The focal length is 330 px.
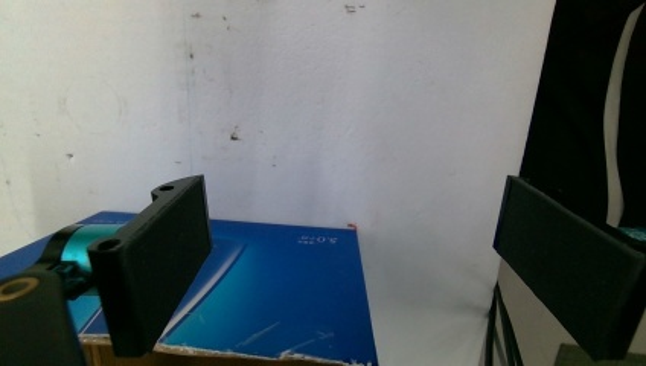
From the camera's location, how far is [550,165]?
393mm

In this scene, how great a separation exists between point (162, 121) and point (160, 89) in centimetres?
2.8

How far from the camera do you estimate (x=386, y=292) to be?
1.090ft

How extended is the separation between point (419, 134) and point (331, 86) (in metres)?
0.088

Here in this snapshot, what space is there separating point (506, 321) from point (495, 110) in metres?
0.202

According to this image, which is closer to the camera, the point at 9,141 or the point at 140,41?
the point at 140,41

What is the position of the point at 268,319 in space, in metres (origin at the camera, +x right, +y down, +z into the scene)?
(-0.030, 0.075, 0.182)

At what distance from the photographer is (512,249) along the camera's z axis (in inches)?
3.71

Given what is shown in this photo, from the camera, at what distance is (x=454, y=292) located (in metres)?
0.331

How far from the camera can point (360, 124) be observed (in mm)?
291

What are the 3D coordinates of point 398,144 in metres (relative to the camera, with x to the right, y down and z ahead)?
(0.067, -0.035, 0.294)

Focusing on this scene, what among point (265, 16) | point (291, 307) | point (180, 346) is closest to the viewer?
point (180, 346)

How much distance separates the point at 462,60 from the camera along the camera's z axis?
0.904 ft

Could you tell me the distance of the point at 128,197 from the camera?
31.2cm

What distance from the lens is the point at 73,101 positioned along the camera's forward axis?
29.0cm

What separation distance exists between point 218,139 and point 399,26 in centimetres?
18.2

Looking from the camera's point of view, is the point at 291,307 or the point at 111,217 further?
the point at 111,217

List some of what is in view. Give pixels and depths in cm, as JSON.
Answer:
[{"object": "carton", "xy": [267, 293], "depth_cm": 20.5}]
